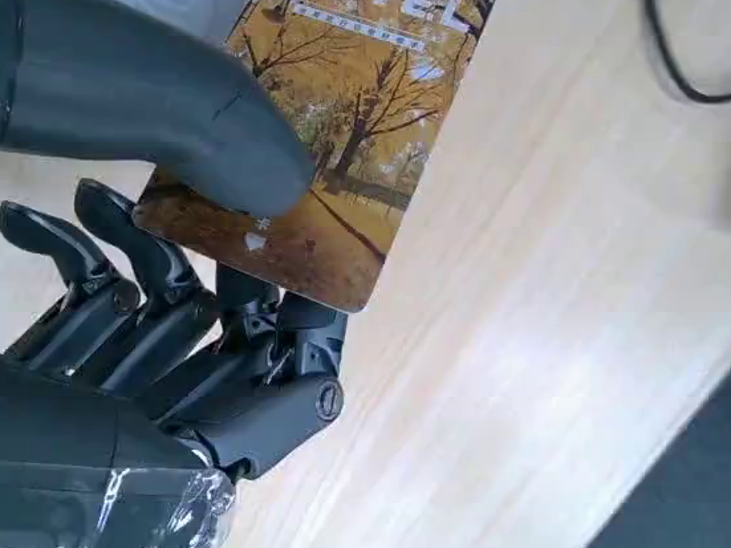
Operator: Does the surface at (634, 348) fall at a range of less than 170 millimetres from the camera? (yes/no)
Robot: No
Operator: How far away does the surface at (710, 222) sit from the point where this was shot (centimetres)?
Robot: Approximately 37.0 centimetres
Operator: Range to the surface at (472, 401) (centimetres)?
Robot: Approximately 34.6 centimetres
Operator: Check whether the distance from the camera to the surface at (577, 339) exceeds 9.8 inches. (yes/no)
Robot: Yes
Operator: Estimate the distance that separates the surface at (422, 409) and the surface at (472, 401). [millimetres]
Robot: Approximately 37 millimetres
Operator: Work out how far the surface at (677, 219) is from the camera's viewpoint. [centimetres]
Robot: Approximately 35.2 centimetres
